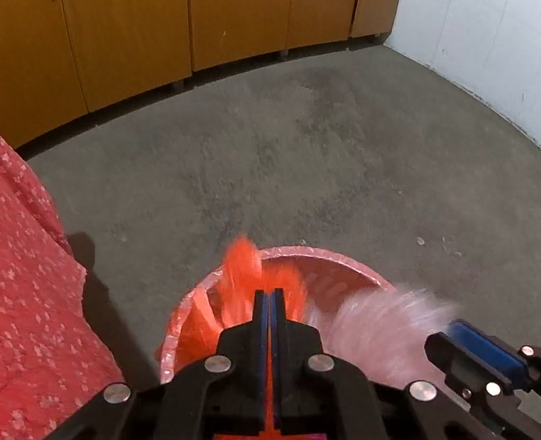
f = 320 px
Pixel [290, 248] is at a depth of 37.4cm.
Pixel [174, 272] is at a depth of 64.8cm.
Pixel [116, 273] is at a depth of 63.3cm.
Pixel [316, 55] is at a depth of 133.0cm.
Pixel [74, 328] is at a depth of 30.6cm.
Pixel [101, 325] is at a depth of 55.9cm.
